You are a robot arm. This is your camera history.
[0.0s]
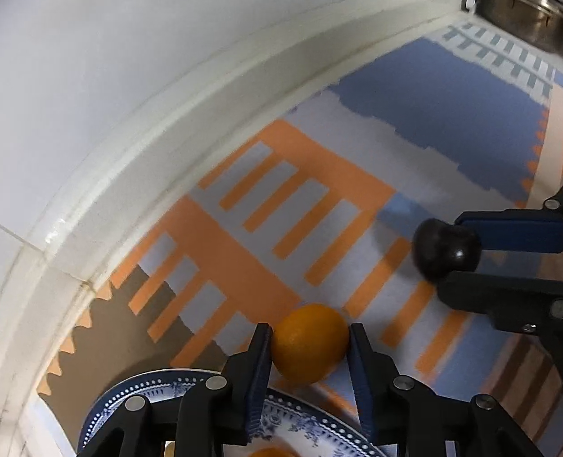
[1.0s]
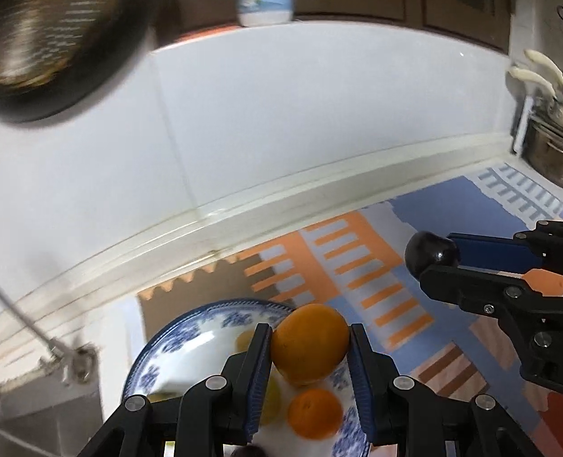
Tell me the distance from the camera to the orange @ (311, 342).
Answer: about 10.0 centimetres
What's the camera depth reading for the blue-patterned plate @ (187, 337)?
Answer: about 24.1 centimetres
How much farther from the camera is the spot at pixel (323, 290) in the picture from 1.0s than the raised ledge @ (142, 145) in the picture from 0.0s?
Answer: 11.2 centimetres
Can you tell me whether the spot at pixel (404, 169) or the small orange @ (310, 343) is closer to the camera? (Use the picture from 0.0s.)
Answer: the small orange @ (310, 343)
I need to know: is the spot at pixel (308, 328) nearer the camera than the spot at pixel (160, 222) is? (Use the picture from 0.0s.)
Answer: yes
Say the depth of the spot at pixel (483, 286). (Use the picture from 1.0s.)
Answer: about 9.3 centimetres
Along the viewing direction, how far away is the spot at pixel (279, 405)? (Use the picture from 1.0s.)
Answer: about 17.5 centimetres
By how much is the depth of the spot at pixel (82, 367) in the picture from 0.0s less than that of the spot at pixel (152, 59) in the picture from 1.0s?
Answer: 6.5 centimetres
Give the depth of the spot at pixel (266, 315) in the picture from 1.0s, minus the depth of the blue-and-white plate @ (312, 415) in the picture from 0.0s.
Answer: 15.0 centimetres
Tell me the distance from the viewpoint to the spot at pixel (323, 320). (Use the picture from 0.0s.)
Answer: about 10.6 centimetres
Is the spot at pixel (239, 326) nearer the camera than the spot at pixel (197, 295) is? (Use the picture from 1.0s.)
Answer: yes
